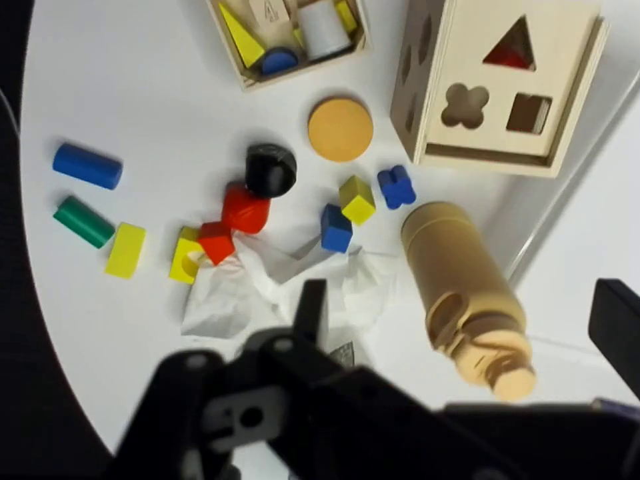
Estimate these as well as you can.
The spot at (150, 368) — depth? 72.6 cm
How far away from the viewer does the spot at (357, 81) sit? 52.6 cm
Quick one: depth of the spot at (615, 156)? 45.6 cm
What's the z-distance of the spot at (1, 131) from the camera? 140.0 cm
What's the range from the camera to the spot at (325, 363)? 10.7 cm
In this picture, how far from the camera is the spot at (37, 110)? 53.9 cm
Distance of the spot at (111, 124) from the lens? 54.7 cm
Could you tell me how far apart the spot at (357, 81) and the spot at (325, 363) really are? 46.5 cm
